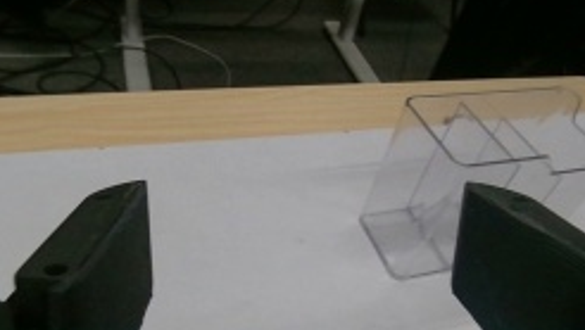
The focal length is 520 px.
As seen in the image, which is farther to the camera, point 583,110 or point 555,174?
point 583,110

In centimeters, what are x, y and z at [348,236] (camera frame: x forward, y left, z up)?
(35.5, -3.8, -5.0)

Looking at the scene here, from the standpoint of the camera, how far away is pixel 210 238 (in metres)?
0.33

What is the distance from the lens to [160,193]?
13.92 inches

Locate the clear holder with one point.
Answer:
(481, 172)

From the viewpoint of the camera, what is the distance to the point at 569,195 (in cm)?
29.7

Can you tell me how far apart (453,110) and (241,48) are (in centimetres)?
158.2

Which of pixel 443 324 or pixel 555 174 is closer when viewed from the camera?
pixel 555 174

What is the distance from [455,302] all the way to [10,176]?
0.30 m

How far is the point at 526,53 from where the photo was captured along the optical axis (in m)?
1.48

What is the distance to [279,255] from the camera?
332 mm

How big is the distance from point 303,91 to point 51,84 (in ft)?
3.96

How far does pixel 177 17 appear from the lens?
6.249 ft

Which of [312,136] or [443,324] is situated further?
[312,136]

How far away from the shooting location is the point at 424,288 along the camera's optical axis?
0.33 metres

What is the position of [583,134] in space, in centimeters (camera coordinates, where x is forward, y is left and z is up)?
(33.9, -18.5, 1.9)

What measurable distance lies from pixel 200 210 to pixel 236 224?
0.088ft

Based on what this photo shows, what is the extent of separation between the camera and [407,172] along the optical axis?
1.028 ft
